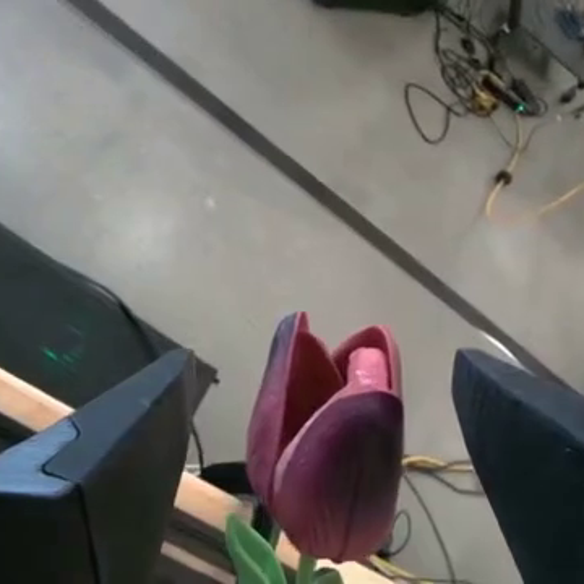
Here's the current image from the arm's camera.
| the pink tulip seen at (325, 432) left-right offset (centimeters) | left by 0.3 |
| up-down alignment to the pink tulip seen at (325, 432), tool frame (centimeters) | down by 0.6 |
